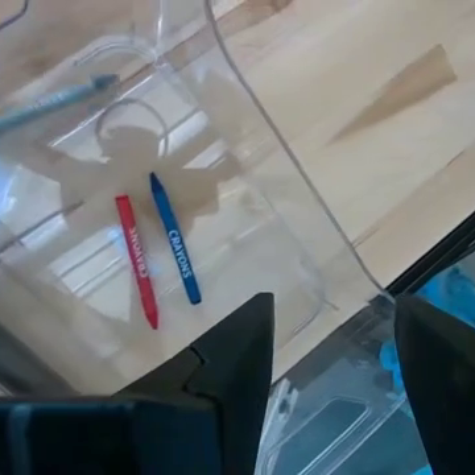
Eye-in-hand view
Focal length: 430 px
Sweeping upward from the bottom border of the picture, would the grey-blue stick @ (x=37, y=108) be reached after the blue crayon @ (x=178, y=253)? yes
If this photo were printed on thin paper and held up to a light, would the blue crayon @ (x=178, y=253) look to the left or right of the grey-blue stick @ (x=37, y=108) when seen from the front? right
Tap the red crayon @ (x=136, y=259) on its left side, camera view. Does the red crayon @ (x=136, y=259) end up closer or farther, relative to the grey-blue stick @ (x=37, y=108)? farther
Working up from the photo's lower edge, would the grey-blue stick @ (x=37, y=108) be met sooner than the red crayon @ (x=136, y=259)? no
